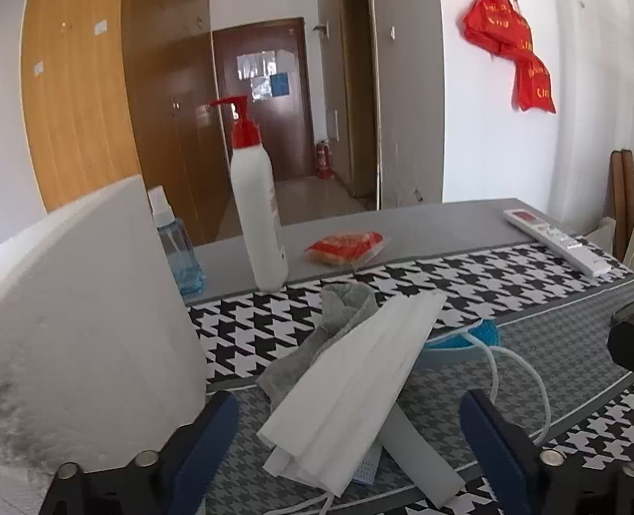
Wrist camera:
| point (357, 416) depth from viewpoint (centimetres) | 13.0 |
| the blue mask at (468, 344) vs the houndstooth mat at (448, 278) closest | blue mask |
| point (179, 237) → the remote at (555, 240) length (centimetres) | 45.8 |
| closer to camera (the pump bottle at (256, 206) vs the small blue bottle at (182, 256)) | pump bottle |
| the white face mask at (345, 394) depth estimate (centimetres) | 14.2 |
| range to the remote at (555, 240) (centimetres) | 32.8 |
